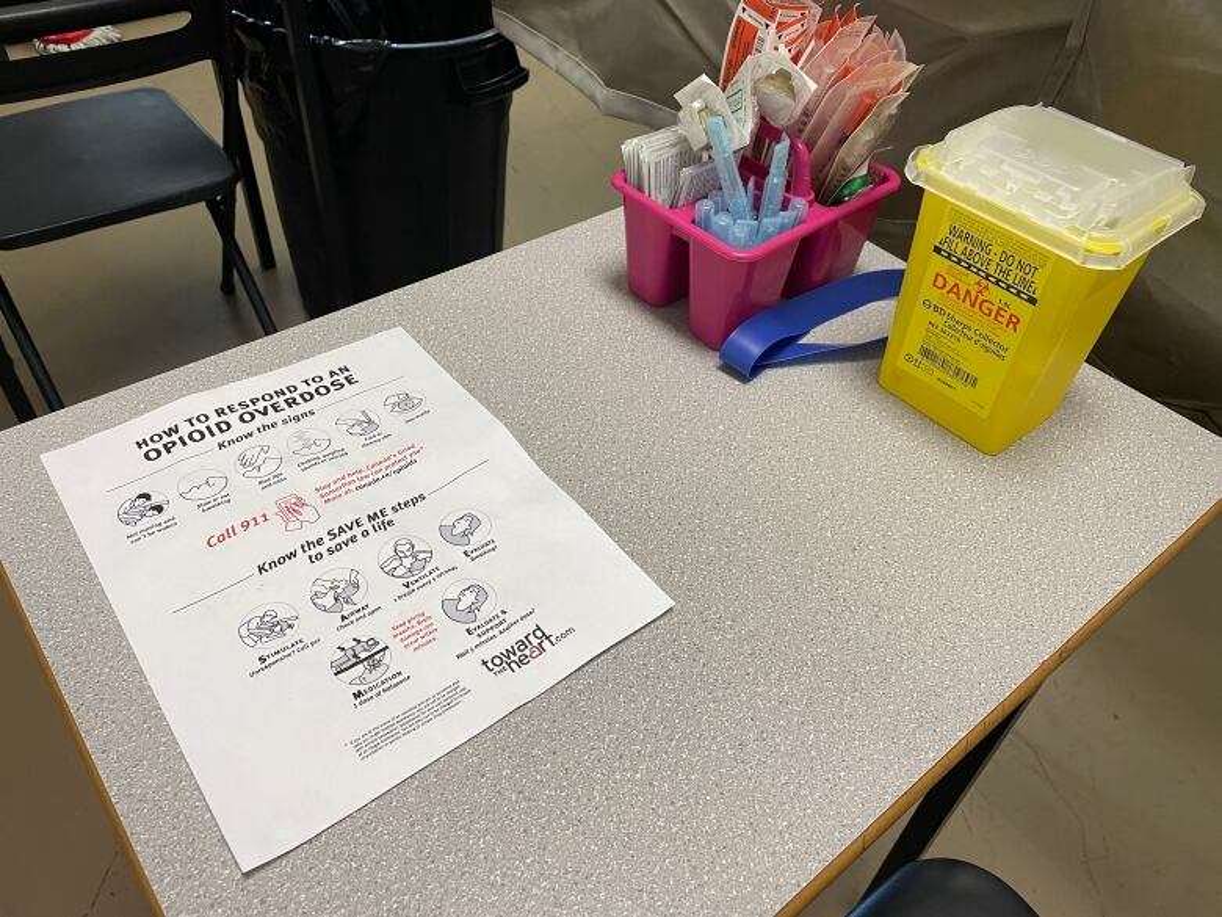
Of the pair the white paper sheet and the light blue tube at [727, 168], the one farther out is the light blue tube.
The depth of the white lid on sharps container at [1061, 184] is 0.615 m.
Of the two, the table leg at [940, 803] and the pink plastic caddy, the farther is the table leg.
